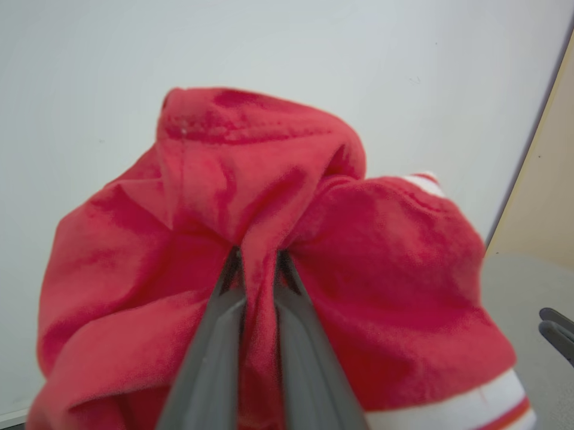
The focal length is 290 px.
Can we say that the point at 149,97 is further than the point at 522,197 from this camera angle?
No

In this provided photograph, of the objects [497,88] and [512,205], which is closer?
[497,88]

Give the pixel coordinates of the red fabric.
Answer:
(252, 227)

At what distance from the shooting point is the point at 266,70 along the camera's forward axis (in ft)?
1.921

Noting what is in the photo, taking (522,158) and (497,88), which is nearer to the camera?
(497,88)

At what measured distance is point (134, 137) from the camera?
0.478 metres

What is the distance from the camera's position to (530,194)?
144.5 cm

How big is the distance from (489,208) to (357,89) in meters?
1.122

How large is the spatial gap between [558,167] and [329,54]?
1.291 metres

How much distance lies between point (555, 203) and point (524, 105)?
450 mm

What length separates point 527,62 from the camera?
1.210 m

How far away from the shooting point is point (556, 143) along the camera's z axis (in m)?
1.347

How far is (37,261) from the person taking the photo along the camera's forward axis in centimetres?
44.1

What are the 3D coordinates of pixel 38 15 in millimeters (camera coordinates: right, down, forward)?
(-336, -276, 353)

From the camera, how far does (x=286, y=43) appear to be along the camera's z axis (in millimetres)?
591

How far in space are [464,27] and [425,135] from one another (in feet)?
1.043

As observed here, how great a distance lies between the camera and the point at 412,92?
86.6cm

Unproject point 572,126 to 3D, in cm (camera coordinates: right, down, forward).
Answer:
(118.2, -36.8, 129.9)
